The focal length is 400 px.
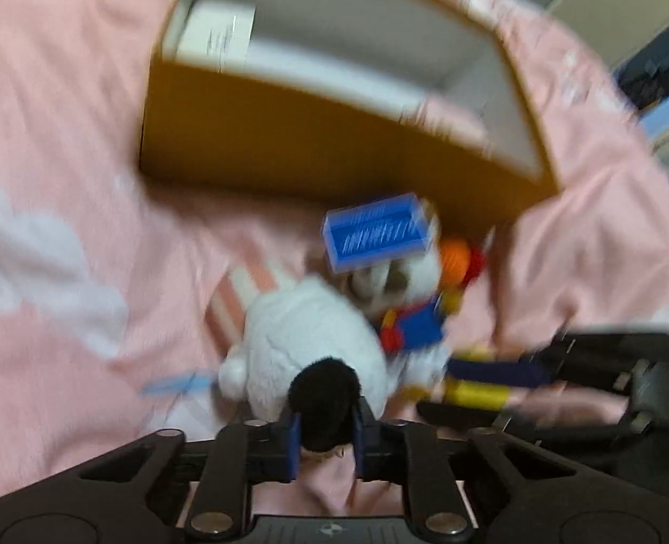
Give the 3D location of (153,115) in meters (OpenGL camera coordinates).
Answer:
(-0.097, 0.087, -0.189)

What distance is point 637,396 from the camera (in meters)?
0.135

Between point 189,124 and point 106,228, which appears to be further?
point 189,124

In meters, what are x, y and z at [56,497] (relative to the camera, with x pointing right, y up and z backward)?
(-0.054, -0.041, -0.053)

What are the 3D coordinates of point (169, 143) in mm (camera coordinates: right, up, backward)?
(-95, 77, -212)

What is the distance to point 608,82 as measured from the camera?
858 millimetres

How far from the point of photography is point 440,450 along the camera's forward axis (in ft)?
0.279

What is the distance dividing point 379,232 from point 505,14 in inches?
29.77

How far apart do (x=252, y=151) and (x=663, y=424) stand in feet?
0.840

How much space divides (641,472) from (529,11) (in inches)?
50.64

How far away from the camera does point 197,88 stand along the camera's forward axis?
6.99 inches

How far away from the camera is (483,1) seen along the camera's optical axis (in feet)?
1.961

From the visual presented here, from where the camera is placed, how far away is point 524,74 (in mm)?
505

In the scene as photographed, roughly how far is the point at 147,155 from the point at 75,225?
73mm

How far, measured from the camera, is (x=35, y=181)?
151 mm

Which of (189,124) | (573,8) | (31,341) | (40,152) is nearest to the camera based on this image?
(31,341)

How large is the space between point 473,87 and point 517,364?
314mm

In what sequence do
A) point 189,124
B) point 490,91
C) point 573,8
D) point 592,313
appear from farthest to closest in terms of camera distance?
point 573,8
point 490,91
point 592,313
point 189,124

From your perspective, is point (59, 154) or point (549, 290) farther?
point (549, 290)

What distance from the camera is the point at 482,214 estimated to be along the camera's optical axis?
311 millimetres

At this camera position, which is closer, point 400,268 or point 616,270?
point 400,268

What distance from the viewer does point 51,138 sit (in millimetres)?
162

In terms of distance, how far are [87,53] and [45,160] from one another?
118 millimetres
